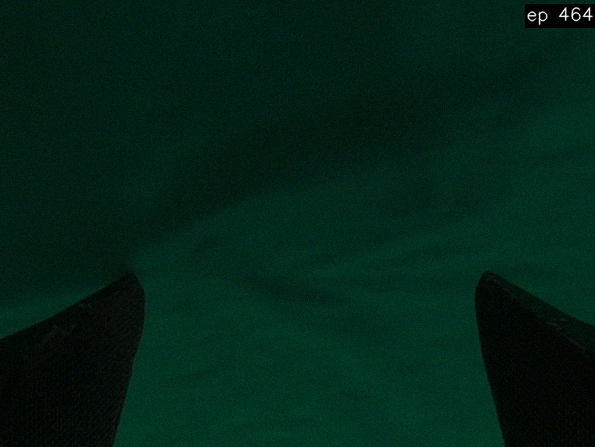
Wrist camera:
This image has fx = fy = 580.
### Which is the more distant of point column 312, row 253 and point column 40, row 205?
Point column 312, row 253.

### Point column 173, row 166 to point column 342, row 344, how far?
0.090 m.

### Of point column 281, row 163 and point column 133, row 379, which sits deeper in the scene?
Point column 133, row 379.

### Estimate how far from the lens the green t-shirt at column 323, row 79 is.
0.131 m.

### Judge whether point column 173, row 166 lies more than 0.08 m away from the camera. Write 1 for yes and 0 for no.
1

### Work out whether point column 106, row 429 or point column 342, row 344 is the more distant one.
Point column 342, row 344.

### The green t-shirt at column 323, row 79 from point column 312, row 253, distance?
0.054 m.

